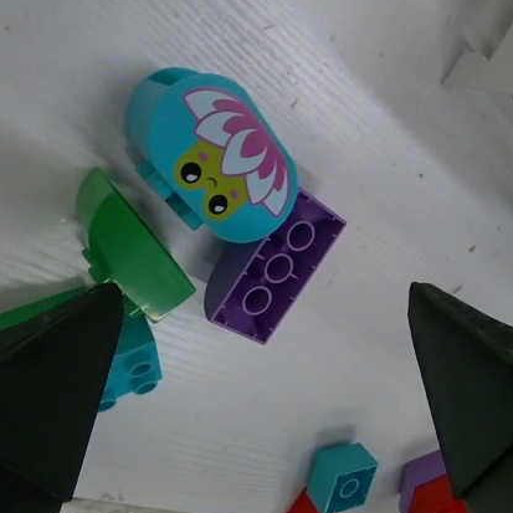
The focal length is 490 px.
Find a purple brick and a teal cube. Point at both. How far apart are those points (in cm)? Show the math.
Purple brick: pixel (277, 268), depth ~ 20.4 cm
Teal cube: pixel (342, 478), depth ~ 28.0 cm
Difference across the image ~ 13.2 cm
Depth difference = 28.0 - 20.4 = 7.6 cm
Distance = sqrt(difference across the image**2 + depth difference**2) = sqrt(13.2**2 + 7.6**2) = 15.2 cm
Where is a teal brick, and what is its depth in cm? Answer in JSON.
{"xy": [134, 364], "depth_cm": 17.4}
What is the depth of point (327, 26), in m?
0.194
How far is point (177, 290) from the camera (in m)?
0.174
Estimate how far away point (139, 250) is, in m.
0.163
